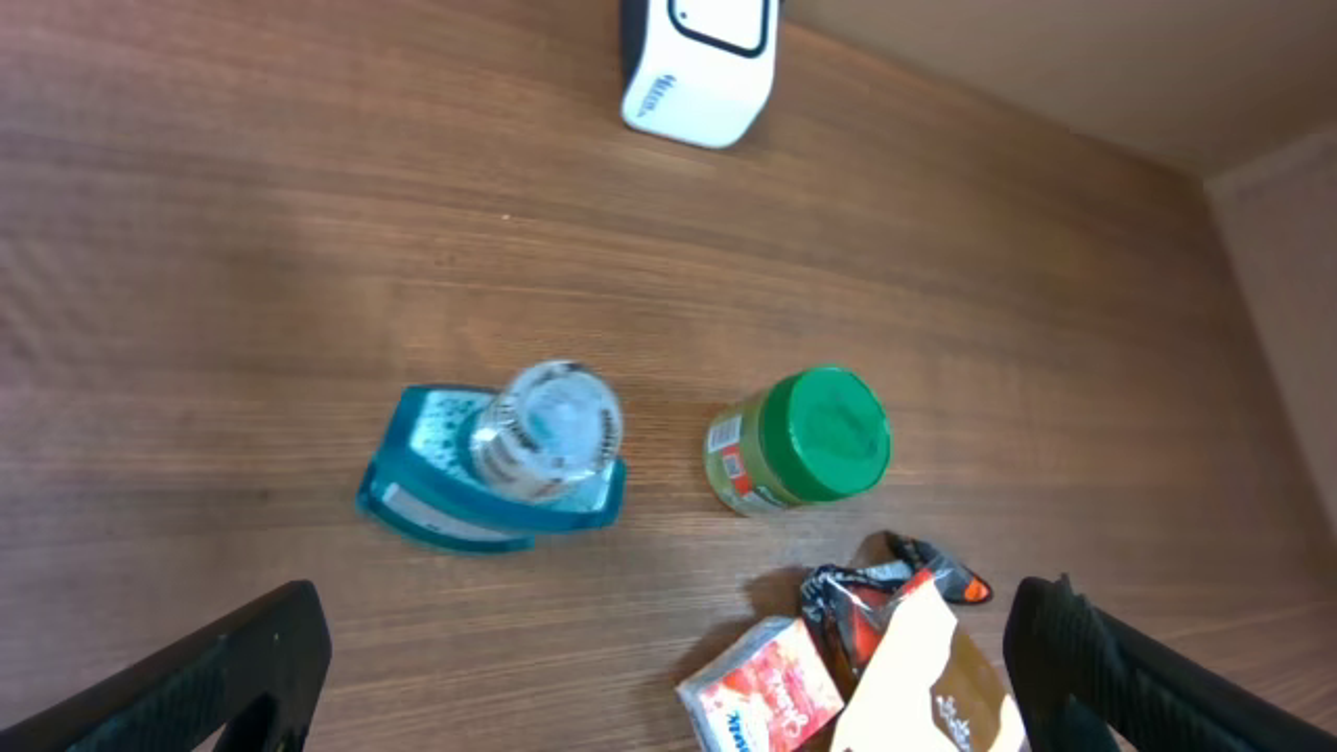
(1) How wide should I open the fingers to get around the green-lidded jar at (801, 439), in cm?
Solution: roughly 5.9cm
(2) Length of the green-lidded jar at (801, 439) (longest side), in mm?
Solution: roughly 100mm
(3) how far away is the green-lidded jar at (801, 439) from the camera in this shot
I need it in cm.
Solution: roughly 31.9cm
